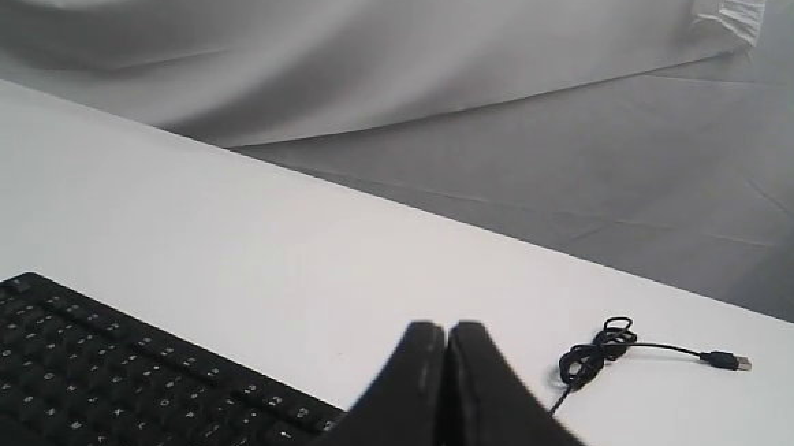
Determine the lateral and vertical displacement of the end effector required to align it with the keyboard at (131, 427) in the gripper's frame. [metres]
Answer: Left: 0.163 m, down: 0.160 m.
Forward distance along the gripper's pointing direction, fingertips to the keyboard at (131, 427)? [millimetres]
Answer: Roughly 204 mm.
